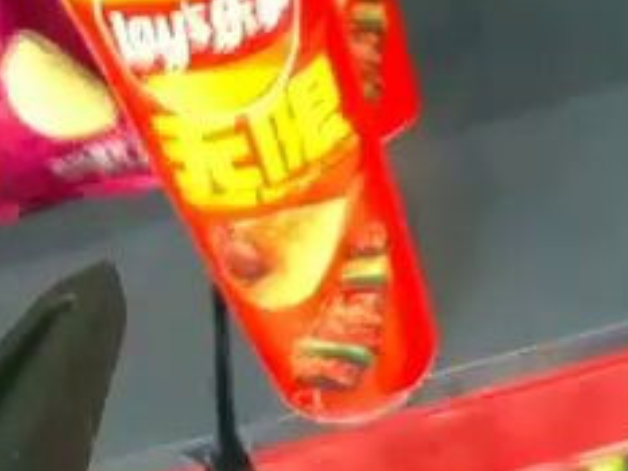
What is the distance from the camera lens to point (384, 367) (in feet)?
0.95

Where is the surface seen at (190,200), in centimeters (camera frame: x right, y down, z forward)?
(-3.3, -0.9, 25.0)

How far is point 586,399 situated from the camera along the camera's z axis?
0.29 m

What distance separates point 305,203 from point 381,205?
2.8 cm

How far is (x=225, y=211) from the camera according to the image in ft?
0.80

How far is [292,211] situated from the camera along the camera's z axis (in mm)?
242

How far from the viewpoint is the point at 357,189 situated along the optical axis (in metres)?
0.25

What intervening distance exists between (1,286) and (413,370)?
0.23 metres

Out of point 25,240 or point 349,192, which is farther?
point 25,240

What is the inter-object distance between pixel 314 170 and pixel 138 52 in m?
0.05

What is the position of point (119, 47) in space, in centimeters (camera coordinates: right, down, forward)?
(-4.4, -4.3, 21.7)

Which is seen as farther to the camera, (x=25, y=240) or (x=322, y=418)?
(x=25, y=240)

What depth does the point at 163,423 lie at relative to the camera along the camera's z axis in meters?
0.34

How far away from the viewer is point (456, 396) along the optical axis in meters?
0.30

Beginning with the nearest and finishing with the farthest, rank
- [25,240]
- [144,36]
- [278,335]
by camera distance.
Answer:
[144,36] < [278,335] < [25,240]

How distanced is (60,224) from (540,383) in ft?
0.88

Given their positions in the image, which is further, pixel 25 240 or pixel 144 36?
pixel 25 240

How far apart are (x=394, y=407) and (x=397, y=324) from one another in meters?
0.03

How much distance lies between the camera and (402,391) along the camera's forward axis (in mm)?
301

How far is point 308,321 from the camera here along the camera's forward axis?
27.2 cm

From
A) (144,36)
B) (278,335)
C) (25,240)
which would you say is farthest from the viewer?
(25,240)

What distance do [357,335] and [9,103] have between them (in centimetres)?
24.2

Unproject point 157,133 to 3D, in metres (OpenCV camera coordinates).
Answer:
(-0.039, -0.025, 0.234)
